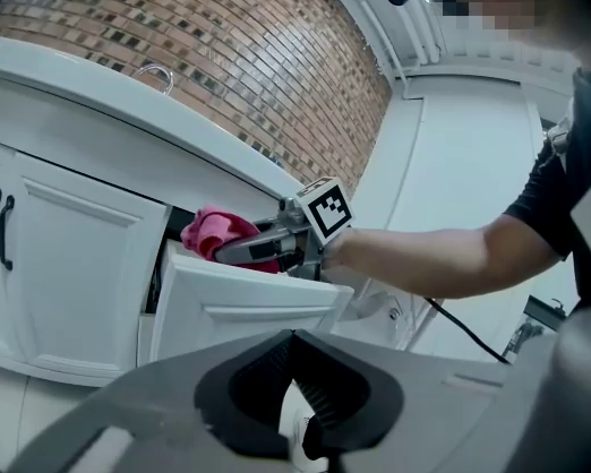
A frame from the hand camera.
How much distance lies between the surface at <292, 122> and the surface at <397, 134>, point to point? -> The distance is about 1.053 meters.
Along the viewing direction, how far away is the surface at <292, 122>? -> Around 0.826 meters.
Which object lies further away from the lens, the surface at <306, 132> or the surface at <344, 137>? -> The surface at <344, 137> is further away.
Need the farther of the surface at <352, 92> and the surface at <397, 134> from the camera. -> The surface at <397, 134> is the more distant one.
Give me the depth of the surface at <390, 190>. -> The surface at <390, 190> sits about 1.201 meters away.
